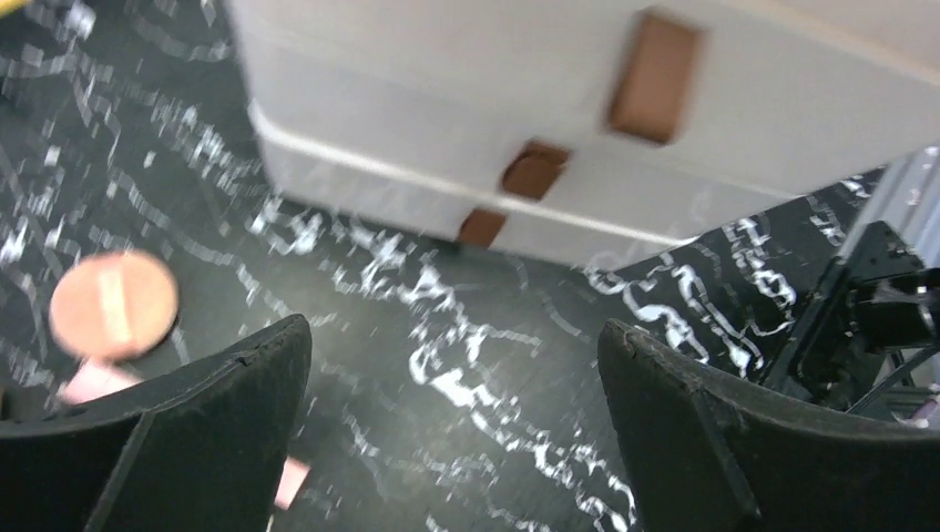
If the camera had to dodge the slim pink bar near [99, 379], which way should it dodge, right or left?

right

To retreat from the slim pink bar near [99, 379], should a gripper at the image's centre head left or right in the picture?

right

